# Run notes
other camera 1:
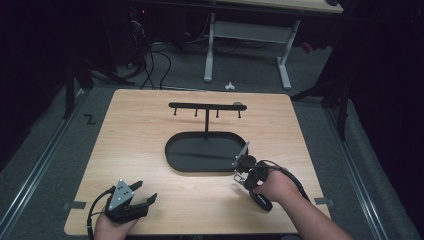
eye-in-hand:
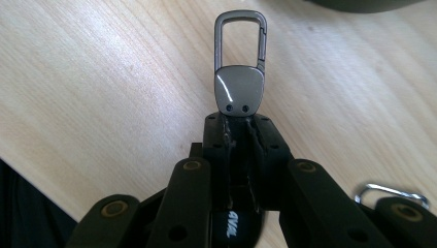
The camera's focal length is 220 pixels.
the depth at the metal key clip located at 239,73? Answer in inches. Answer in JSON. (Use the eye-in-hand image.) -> {"result_in": 3.5}
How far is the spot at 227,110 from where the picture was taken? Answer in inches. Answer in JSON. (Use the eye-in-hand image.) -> {"result_in": 3.8}
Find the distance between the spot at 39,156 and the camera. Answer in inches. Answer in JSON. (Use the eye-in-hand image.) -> {"result_in": 5.7}
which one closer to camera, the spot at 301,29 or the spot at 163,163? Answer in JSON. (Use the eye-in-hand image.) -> {"result": "spot at 301,29"}
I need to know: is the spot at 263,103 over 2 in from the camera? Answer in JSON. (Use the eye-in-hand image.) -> {"result": true}
